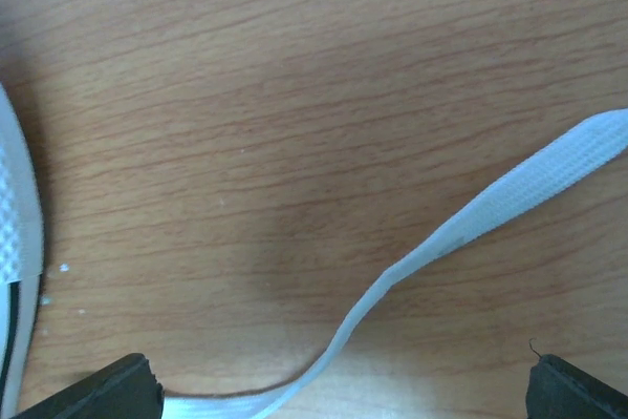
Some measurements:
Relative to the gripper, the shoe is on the left.
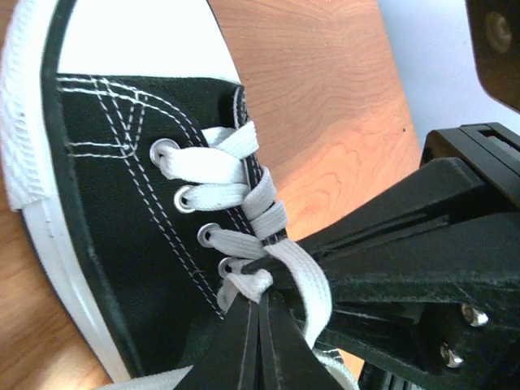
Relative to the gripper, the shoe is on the left.
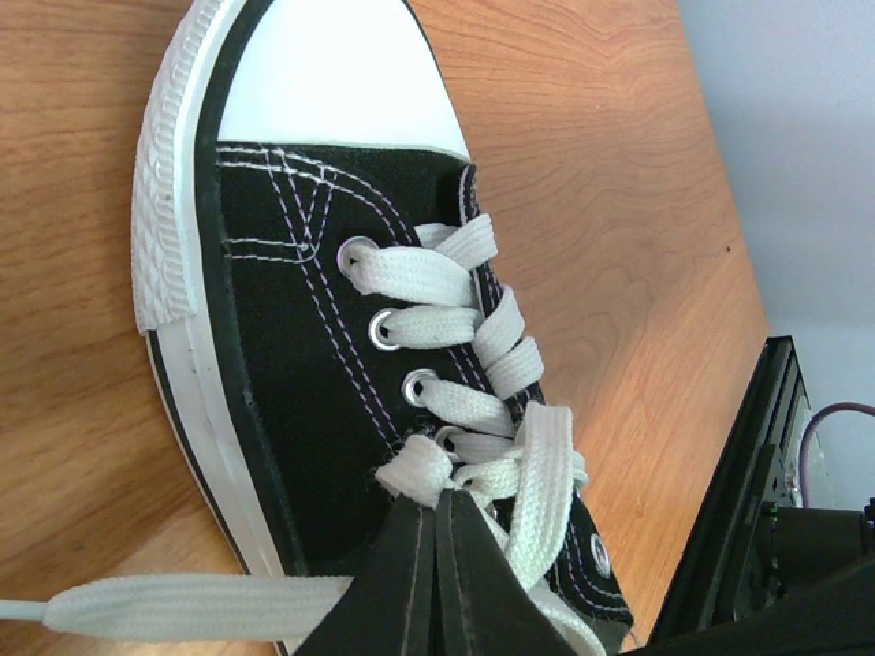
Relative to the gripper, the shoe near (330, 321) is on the left.
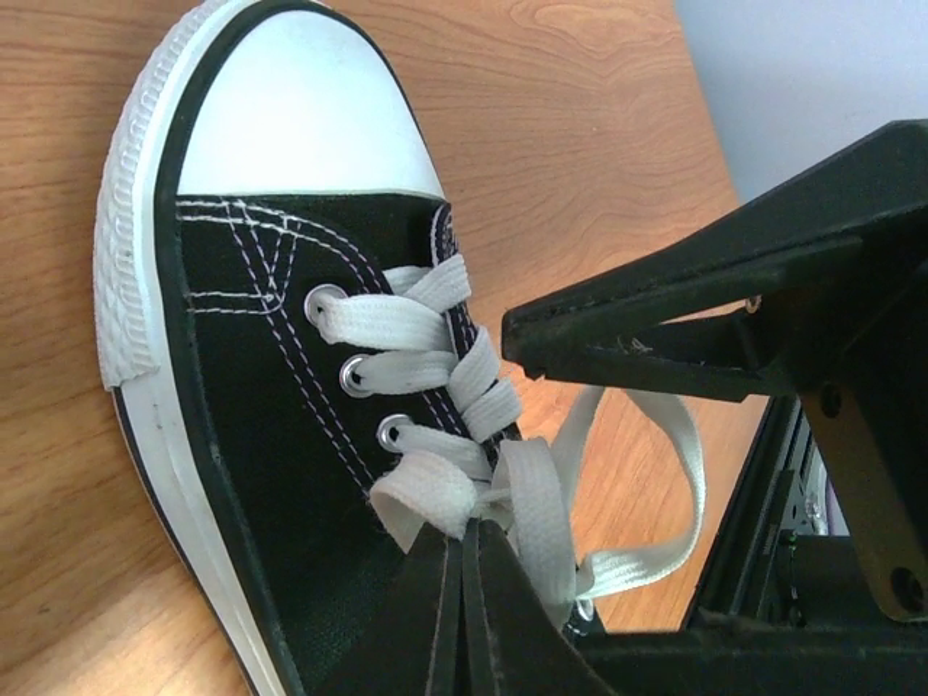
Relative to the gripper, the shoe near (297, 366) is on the left.
